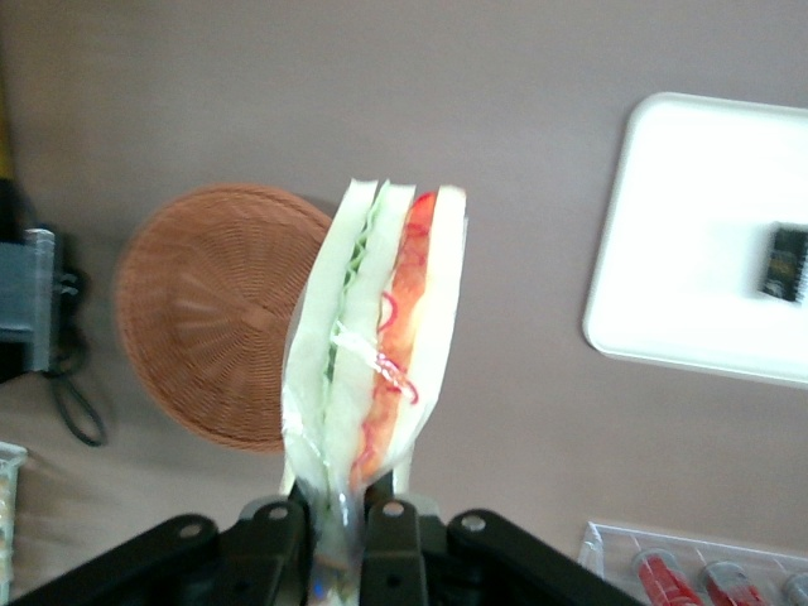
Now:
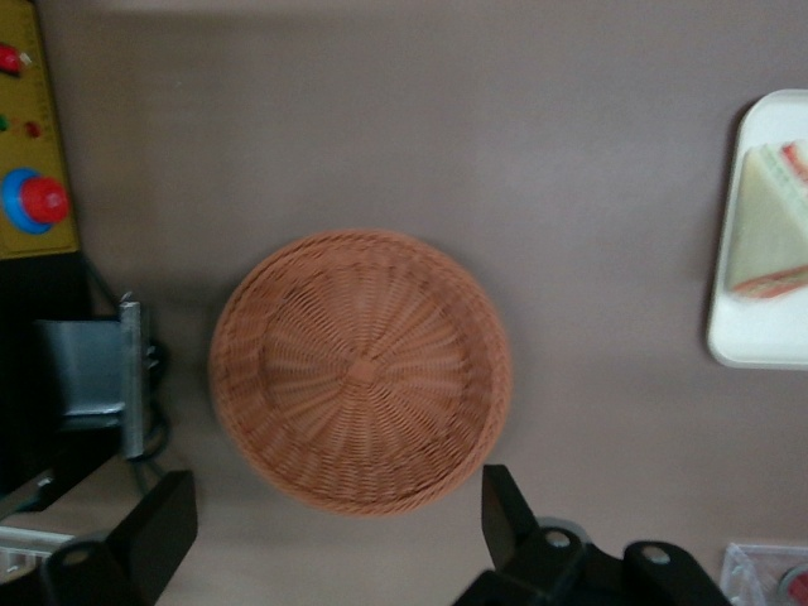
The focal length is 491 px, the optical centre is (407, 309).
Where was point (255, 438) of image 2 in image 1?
[154, 368]
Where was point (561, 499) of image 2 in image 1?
[434, 462]
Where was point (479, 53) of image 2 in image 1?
[385, 29]
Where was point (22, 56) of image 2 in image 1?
out of view
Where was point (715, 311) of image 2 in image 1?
[591, 300]
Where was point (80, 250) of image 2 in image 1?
[12, 178]
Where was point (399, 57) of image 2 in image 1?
[311, 25]
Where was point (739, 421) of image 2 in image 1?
[607, 409]
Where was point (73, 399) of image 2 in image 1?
out of view
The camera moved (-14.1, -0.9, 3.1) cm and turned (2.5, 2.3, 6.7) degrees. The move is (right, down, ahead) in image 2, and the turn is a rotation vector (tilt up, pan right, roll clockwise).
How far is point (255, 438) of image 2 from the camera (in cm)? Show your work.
Match in image 1: (154, 368)
Lens distortion: small
Without the rotation = (154, 368) rotated by (-2.5, -2.3, -6.7) degrees = (137, 423)
Disparity in x = 137 - 255 = -118 px
Pixels from centre = 137 - 407 = -270 px
Depth = (focal length · move right - pixels from centre · move ahead) / disparity = (491 · (-14.1) - (-270) · 3.1) / (-118) = (-6923.1 - (-837)) / (-118) = -6086.1 / (-118) = 51.6 cm
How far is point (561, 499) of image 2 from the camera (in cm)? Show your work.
Match in image 1: (434, 462)
Lens distortion: small
Without the rotation = (434, 462) rotated by (-2.5, -2.3, -6.7) degrees = (434, 482)
Disparity in x = 434 - 561 = -127 px
Pixels from centre = 434 - 407 = 27 px
Depth = (focal length · move right - pixels from centre · move ahead) / disparity = (491 · (-14.1) - 27 · 3.1) / (-127) = (-6923.1 - 83.7) / (-127) = -7006.8 / (-127) = 55.2 cm
